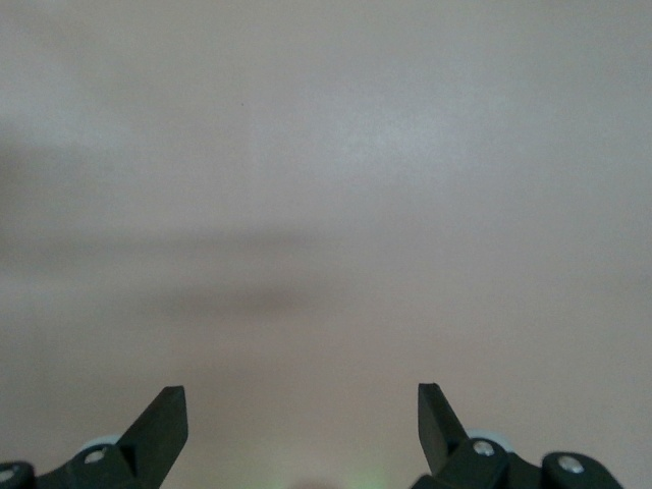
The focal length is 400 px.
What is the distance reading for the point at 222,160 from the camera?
23.91 inches

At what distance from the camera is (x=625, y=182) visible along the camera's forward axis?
0.606m

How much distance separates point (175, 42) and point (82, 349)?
1.684 ft

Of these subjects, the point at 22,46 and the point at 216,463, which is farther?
the point at 216,463

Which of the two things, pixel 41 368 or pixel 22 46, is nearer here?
pixel 22 46

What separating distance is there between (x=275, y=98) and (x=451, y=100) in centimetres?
26.5

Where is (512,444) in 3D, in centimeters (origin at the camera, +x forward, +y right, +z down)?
(68.8, 32.5, 35.0)

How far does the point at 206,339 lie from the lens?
25.63 inches

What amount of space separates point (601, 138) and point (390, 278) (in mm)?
386

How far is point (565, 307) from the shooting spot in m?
0.645

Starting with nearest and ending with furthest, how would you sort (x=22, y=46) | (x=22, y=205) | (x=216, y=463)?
(x=22, y=46) < (x=22, y=205) < (x=216, y=463)

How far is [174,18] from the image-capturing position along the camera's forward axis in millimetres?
567

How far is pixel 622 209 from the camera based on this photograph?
614mm

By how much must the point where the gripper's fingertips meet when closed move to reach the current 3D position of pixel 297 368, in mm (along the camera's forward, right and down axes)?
(495, -40, 145)

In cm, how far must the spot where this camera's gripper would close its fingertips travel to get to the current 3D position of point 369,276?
48.0

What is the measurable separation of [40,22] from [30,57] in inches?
2.03

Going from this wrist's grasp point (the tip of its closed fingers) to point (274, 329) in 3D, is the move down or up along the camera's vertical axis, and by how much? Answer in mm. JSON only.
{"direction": "down", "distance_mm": 78}

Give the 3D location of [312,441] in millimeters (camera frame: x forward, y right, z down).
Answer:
(679, -28, 339)

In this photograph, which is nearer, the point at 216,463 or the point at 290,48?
the point at 290,48

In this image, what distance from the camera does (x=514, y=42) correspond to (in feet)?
1.883

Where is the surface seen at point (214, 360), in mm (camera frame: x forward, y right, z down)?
(655, -190, 190)

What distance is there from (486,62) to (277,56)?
1.014ft

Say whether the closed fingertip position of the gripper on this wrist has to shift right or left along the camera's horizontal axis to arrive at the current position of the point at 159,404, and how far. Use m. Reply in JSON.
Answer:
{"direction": "left", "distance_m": 0.045}

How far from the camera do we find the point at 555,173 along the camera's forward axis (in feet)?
1.988

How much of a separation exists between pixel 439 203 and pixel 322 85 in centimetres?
25.4

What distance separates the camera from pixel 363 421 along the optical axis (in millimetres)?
673

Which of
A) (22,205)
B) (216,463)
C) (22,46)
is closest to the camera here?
(22,46)
